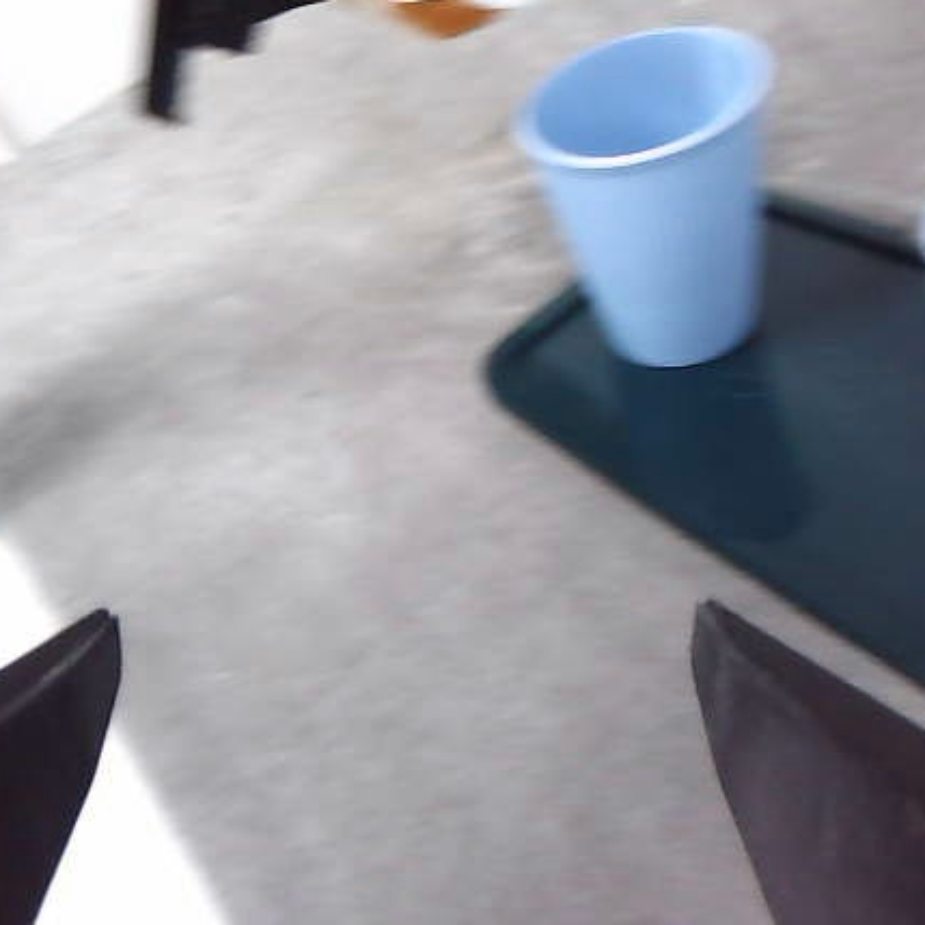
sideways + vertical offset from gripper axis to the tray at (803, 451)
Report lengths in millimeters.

Move 138mm right and 66mm down.

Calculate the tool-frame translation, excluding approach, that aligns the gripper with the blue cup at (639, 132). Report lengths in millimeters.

You'd move 89mm right and 34mm up.

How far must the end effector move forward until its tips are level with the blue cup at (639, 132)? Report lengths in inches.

That'd be 11.1in.

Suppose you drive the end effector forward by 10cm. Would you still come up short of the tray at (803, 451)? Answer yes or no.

yes

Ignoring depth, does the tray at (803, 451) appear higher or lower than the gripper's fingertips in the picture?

In the picture, the tray at (803, 451) appears higher than the gripper's fingertips.

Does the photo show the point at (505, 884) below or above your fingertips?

In the photo, the point at (505, 884) is below the fingertips.

